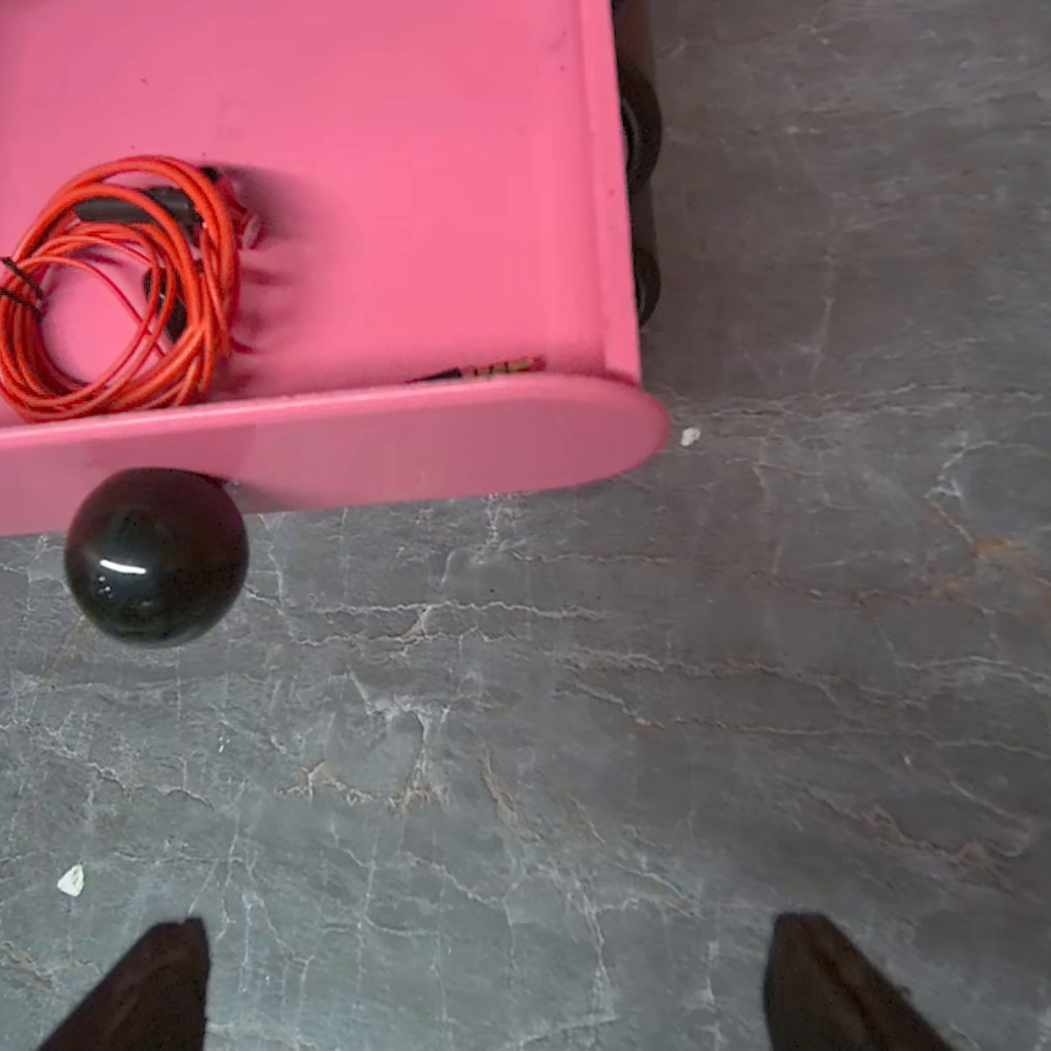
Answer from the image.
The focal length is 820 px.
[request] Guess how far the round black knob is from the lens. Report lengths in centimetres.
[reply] 13.6 centimetres
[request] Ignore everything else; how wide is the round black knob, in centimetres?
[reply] 2.9 centimetres
